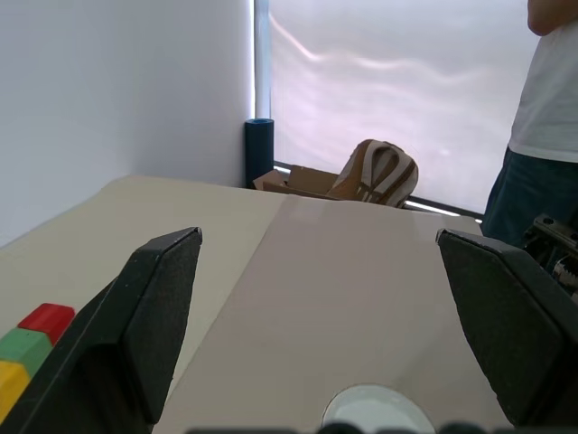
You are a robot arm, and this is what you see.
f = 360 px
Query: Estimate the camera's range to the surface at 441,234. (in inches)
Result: 3.9
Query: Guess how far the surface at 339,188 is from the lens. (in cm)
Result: 131.3
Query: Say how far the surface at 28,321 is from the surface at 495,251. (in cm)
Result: 45.0
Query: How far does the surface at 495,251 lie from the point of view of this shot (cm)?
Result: 7.7
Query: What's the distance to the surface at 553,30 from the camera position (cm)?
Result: 84.1
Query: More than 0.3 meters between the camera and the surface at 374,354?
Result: Yes.
